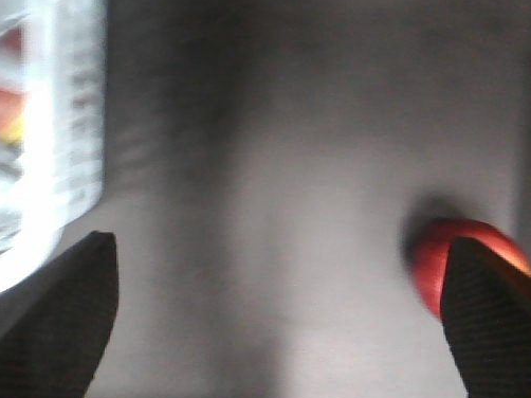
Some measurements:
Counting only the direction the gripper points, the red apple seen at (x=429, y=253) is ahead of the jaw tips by 227 mm.
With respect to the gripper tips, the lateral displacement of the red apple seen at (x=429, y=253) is 109 mm to the right.
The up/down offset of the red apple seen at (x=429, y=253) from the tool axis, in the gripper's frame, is 144 mm down.
